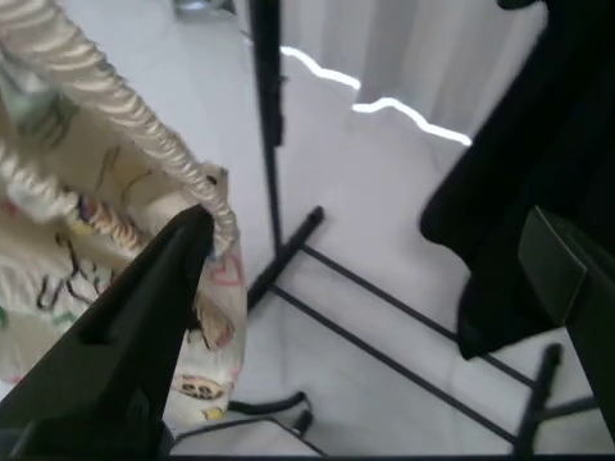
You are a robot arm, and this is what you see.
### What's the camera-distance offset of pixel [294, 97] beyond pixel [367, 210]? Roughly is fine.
23cm.

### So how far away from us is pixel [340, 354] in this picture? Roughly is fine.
100cm.

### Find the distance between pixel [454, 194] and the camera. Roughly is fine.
61cm.

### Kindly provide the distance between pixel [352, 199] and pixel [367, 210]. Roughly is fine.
6cm.

